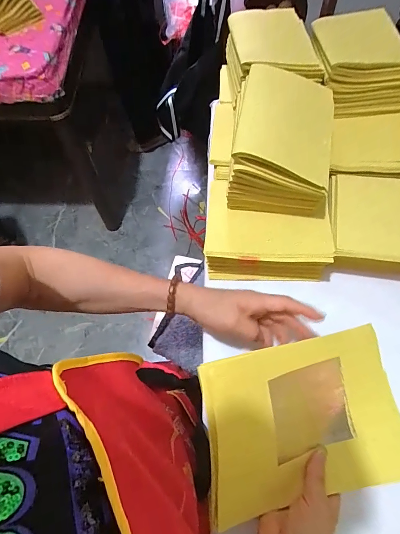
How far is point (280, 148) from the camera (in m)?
0.358
